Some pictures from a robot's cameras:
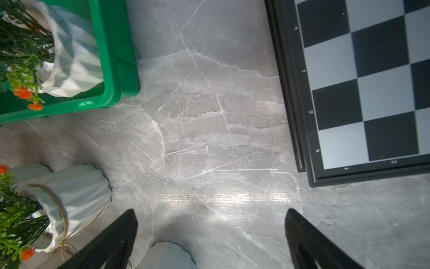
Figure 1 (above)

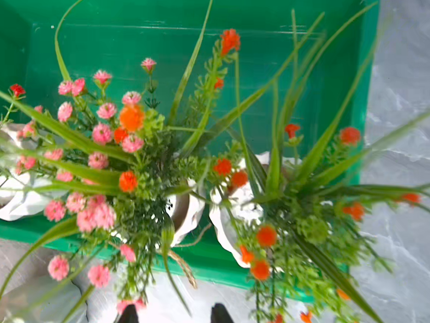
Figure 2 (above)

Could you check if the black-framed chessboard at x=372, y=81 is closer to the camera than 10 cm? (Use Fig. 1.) no
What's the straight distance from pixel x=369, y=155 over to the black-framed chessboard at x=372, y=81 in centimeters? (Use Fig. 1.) 6.0
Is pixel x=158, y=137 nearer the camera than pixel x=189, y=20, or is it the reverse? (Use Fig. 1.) pixel x=189, y=20
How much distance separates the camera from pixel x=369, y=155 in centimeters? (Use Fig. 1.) 13.5
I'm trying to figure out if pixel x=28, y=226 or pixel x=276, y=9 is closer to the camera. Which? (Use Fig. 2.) pixel x=28, y=226
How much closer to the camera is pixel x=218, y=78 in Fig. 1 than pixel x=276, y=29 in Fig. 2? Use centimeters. 9.8
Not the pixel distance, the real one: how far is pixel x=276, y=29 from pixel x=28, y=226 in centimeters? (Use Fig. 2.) 32.2
